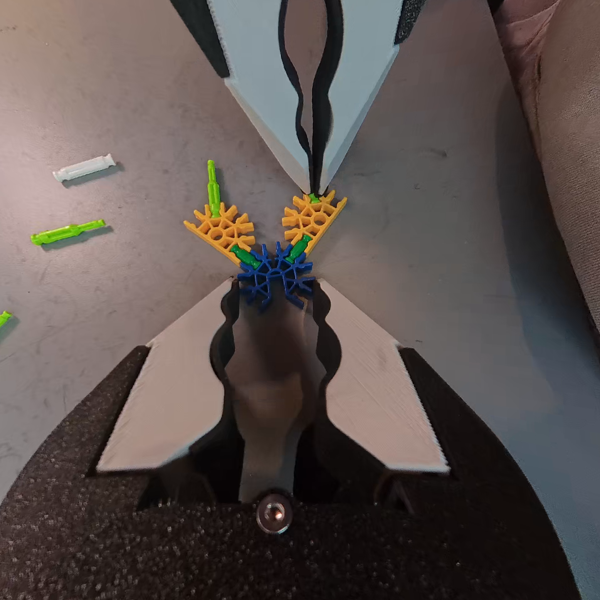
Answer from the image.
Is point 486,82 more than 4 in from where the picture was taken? Yes
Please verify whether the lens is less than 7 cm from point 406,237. No
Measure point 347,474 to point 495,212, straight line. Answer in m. Approx. 0.160 m
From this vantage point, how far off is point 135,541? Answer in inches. Approx. 1.8 in
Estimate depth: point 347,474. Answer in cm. Approx. 7.0 cm
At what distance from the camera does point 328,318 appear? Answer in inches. Approx. 4.3 in
